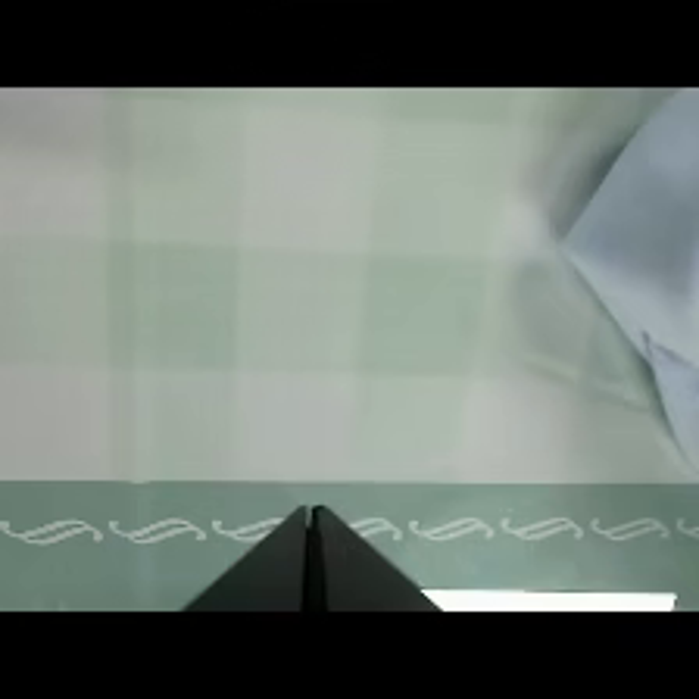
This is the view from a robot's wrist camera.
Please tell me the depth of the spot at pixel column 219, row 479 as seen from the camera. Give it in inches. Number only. 10.6
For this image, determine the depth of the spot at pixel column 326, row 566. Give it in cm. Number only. 15.8
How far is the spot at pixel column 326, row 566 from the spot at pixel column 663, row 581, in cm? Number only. 22.8
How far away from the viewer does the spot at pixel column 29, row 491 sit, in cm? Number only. 26.2
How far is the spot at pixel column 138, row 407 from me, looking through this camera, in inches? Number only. 10.0
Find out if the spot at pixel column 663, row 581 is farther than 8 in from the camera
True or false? true
